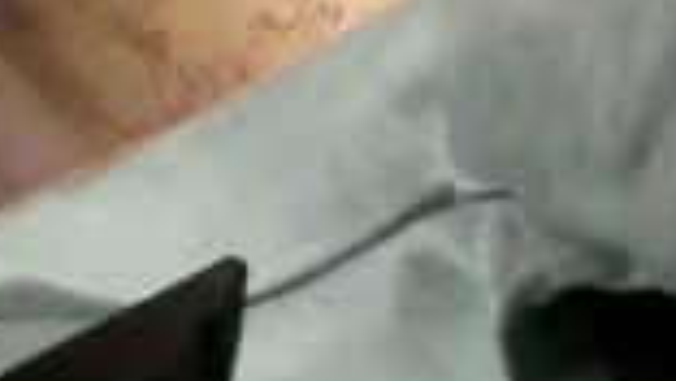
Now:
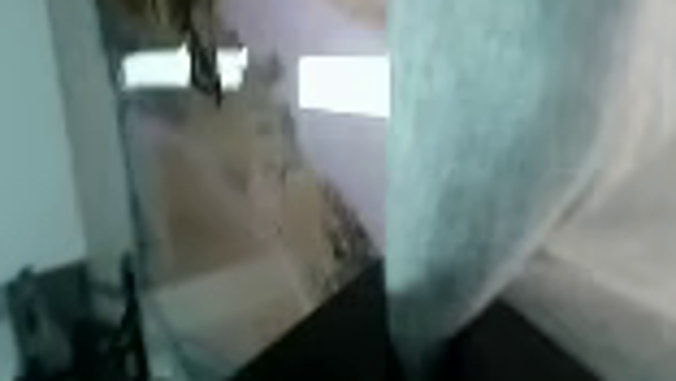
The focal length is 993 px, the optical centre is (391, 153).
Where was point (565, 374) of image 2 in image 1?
on the gripper
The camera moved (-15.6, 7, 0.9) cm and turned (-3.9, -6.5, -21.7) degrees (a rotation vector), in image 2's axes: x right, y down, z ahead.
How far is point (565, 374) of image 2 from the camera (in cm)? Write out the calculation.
Same point in image 1: it moves with the camera, so can't triangulate
Depth by eye ≈ 11.9 cm
